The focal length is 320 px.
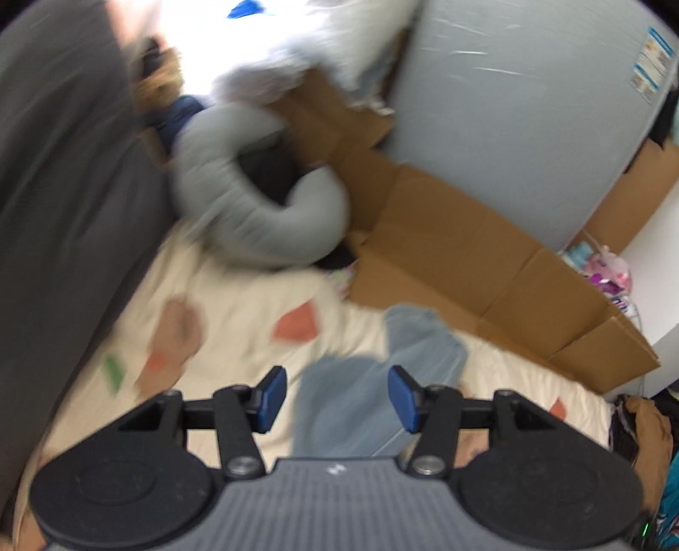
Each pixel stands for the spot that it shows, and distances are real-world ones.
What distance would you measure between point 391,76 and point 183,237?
419 mm

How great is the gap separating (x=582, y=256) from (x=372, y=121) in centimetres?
51.3

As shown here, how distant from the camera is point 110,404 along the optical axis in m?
0.307

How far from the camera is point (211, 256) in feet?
1.371

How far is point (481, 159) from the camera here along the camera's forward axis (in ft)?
1.478

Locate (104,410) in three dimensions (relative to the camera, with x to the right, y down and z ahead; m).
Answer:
(-0.305, 0.150, 0.299)

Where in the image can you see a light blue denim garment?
(382, 389)

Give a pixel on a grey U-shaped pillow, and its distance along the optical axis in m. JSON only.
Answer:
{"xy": [251, 208], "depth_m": 0.363}

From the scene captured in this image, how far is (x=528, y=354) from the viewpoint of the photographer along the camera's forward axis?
0.585m

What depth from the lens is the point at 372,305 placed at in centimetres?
56.6

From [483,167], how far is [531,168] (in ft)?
0.285

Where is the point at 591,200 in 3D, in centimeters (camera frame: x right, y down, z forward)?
(44.8, -16.9, 40.3)

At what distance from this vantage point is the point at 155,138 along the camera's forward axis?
1.115 feet

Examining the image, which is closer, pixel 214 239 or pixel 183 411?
pixel 183 411

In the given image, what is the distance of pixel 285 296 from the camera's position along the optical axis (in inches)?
16.44

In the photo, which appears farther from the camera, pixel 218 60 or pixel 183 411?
pixel 218 60

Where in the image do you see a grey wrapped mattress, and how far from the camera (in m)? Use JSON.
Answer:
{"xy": [522, 114], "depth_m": 0.369}

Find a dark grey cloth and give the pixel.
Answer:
[55, 190]

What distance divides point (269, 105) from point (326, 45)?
0.155m

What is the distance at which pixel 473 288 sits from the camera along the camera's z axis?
0.588 m

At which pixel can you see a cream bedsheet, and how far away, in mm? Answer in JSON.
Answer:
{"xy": [238, 313], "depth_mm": 387}

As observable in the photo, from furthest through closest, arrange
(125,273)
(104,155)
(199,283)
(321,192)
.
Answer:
(321,192)
(199,283)
(125,273)
(104,155)
